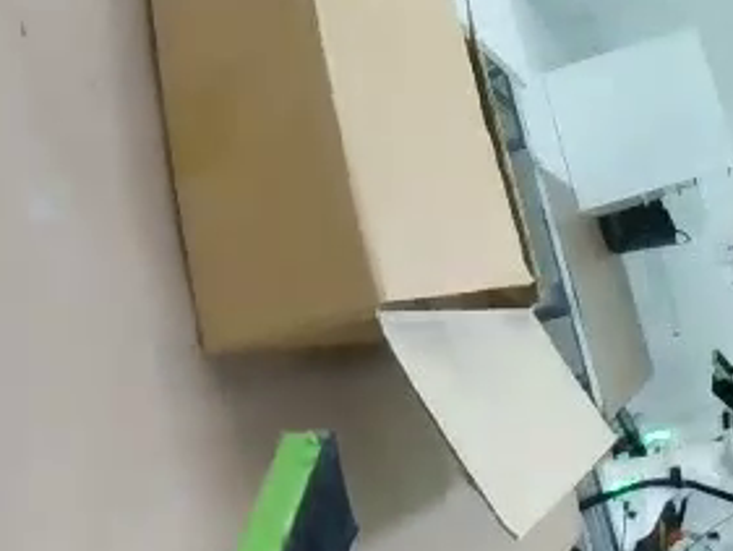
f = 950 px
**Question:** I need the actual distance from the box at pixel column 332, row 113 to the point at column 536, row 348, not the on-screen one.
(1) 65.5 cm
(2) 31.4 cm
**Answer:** 2

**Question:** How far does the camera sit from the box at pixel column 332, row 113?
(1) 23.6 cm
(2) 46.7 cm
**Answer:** 2

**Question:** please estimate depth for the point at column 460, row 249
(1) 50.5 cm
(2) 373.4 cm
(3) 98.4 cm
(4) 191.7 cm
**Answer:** 1

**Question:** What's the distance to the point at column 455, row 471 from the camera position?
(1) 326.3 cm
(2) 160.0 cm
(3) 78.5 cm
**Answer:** 3

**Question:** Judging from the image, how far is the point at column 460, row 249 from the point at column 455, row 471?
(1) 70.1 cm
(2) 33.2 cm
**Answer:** 2

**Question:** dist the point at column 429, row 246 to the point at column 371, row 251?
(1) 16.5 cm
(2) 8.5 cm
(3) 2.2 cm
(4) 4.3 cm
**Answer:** 4

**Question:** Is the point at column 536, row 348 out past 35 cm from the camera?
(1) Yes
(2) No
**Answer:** 1

